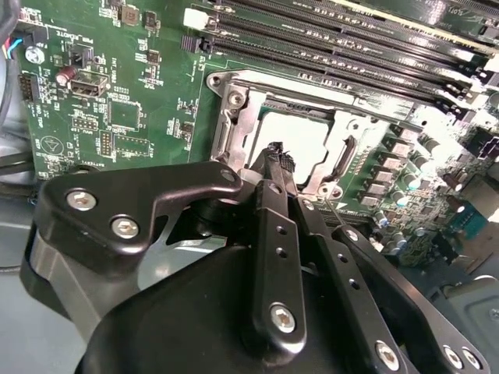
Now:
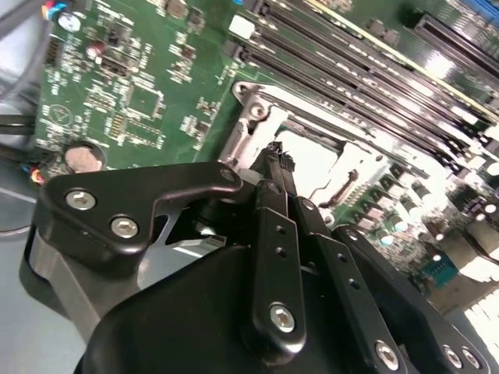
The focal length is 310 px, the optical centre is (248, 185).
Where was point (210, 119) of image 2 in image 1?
[192, 118]
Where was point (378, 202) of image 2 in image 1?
[384, 165]
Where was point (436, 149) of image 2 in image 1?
[434, 97]
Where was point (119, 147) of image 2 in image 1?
[114, 164]
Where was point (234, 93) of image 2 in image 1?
[209, 86]
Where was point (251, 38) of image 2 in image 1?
[208, 27]
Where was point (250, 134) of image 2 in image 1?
[235, 123]
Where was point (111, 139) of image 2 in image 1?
[104, 157]
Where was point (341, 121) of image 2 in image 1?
[324, 90]
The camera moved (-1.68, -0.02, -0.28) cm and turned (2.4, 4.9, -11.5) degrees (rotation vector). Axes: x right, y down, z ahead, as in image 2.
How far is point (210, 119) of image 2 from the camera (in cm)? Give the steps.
Match in image 1: (192, 118)
Lens distortion: small
Corrected for the turn = (192, 118) rotated by (-2.4, -4.9, 11.5) degrees = (178, 118)
Disparity in x = 178 - 210 = -32 px
Pixels from centre = 178 - 248 = -70 px
Depth = (focal length · move right - pixels from centre · move ahead) / disparity = (310 · (-1.68) - (-70) · (-0.28)) / (-32) = (-520.8 - 19.6) / (-32) = -540.4 / (-32) = 16.9 cm
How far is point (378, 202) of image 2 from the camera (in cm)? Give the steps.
Match in image 1: (384, 165)
Lens distortion: small
Corrected for the turn = (384, 165) rotated by (-2.4, -4.9, 11.5) degrees = (354, 202)
Disparity in x = 354 - 378 = -24 px
Pixels from centre = 354 - 248 = 106 px
Depth = (focal length · move right - pixels from centre · move ahead) / disparity = (310 · (-1.68) - 106 · (-0.28)) / (-24) = (-520.8 - (-29.68)) / (-24) = -491.12 / (-24) = 20.5 cm
